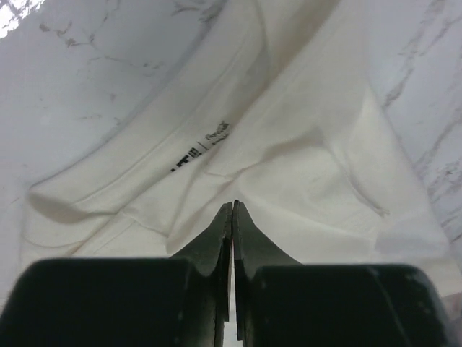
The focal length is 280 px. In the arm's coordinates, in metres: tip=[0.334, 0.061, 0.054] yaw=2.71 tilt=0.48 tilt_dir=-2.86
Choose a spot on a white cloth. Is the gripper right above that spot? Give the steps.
White cloth: at (273, 95)
Going straight down, the gripper lands at: (210, 174)
Error right in the image ≈ 0.037 m
Error up in the image ≈ 0.047 m
Image right, in the arm's axes = (cos(yaw), sin(yaw)) = (cos(2.71), sin(2.71)) = (-0.908, 0.418)
Image up, in the arm's axes = (-sin(yaw), cos(yaw)) = (-0.418, -0.908)
Move = error right × image right + error up × image up = 0.037 × (-0.908, 0.418) + 0.047 × (-0.418, -0.908) = (-0.053, -0.027) m
Target = tip + move = (0.334, 0.061) + (-0.053, -0.027) = (0.281, 0.034) m
Length of the move = √((-0.053)² + (-0.027)²) = 0.059 m
Lined up (within 0.02 m)? 0.059 ≥ 0.02, so no
